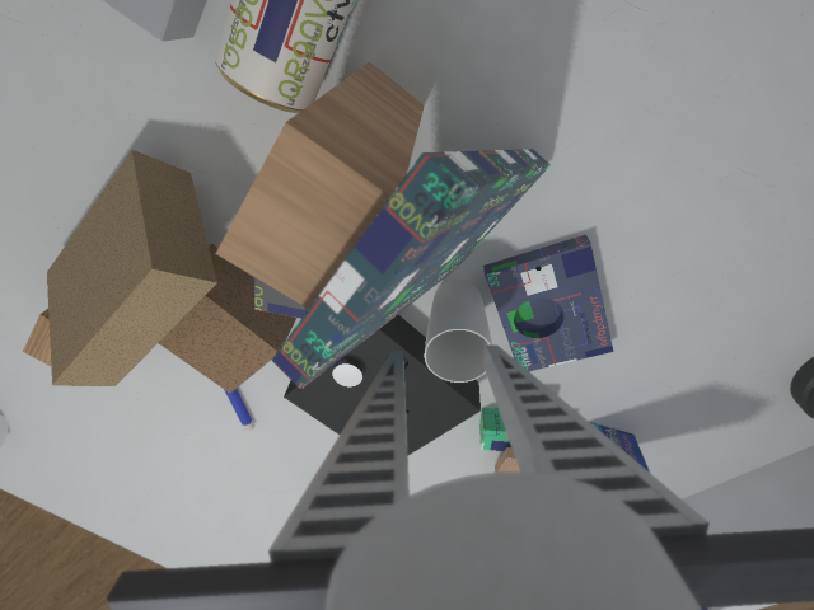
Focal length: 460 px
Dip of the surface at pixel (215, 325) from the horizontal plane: 0 deg
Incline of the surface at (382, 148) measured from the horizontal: 90 deg
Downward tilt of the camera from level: 57 deg
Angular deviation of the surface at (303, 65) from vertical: 45 deg
